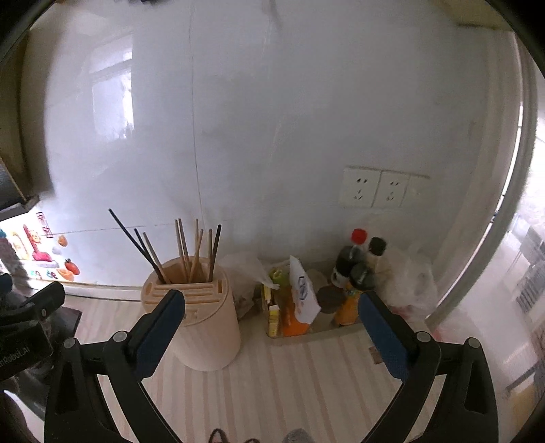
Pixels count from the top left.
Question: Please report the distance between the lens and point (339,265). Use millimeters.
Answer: 398 millimeters.

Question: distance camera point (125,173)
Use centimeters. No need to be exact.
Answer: 28 centimeters.

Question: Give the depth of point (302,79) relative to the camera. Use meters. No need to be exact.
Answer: 0.25 meters.

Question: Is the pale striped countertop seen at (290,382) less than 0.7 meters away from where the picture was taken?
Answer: Yes.

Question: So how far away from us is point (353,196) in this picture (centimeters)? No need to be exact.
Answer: 37 centimeters.

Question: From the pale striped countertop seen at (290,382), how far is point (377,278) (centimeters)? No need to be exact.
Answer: 26 centimeters.

